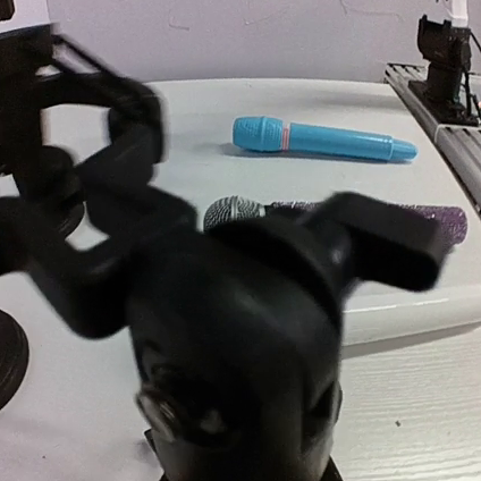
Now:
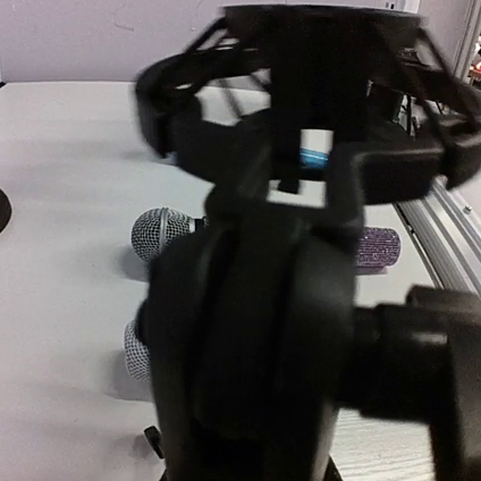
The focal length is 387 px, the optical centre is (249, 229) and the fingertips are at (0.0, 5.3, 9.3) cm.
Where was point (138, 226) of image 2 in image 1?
[210, 215]
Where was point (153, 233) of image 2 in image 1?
[225, 220]
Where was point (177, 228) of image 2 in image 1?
[247, 215]
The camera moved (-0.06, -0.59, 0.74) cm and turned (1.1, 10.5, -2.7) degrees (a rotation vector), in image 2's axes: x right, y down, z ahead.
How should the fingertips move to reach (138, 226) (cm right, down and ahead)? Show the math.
Match in image 1: (210, 215)
Lens distortion: small
Corrected for the turn = (210, 215) rotated by (-1.1, -10.5, 2.7) degrees = (137, 218)
Shift in y = 218 - 226 = -8 px, too small to triangulate
Estimated depth ≈ 30.5 cm
Right of the camera ≈ -8.9 cm
Down from the camera ≈ -0.2 cm
Offset = (right, down, depth) - fingertips = (-8.9, -0.2, 30.5) - (0.0, 5.3, 9.3) = (-8.9, -5.5, 21.2) cm
Between the fingers? no
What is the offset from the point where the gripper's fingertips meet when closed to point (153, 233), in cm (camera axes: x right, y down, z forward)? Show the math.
Match in image 1: (225, 220)
Lens distortion: small
Corrected for the turn = (225, 220) rotated by (-1.1, -10.5, 2.7) degrees = (152, 224)
Shift in y = 224 - 233 = -9 px, too small to triangulate
Estimated depth ≈ 29.9 cm
Right of the camera = (x - centre x) · depth / focal length = (153 - 249) · 29.9 / 387 = -7.4 cm
Down from the camera = (y - centre y) · depth / focal length = (233 - 229) · 29.9 / 387 = 0.3 cm
Offset = (right, down, depth) - fingertips = (-7.4, 0.3, 29.9) - (0.0, 5.3, 9.3) = (-7.4, -5.0, 20.6) cm
Between the fingers? no
